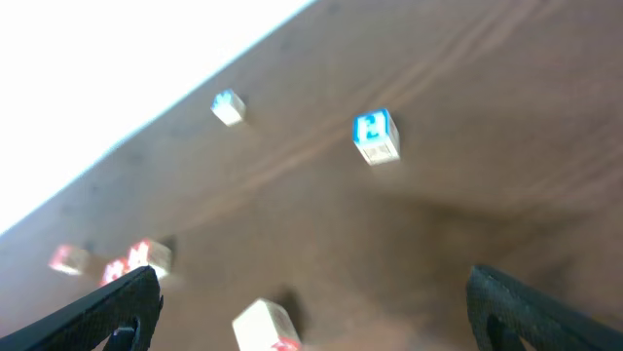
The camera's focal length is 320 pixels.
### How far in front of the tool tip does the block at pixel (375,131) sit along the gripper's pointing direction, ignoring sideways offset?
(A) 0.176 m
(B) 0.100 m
(A)

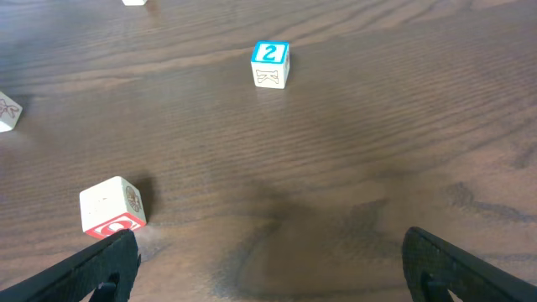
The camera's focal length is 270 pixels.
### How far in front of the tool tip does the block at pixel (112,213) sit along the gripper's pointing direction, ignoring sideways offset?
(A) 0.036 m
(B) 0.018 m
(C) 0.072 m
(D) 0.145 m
(C)

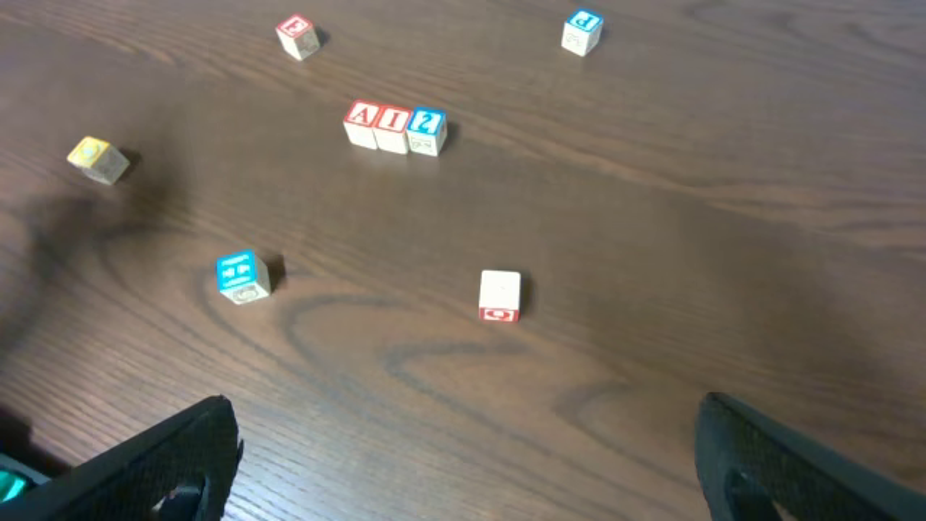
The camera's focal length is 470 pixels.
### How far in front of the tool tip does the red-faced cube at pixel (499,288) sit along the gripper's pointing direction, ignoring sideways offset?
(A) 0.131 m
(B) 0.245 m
(B)

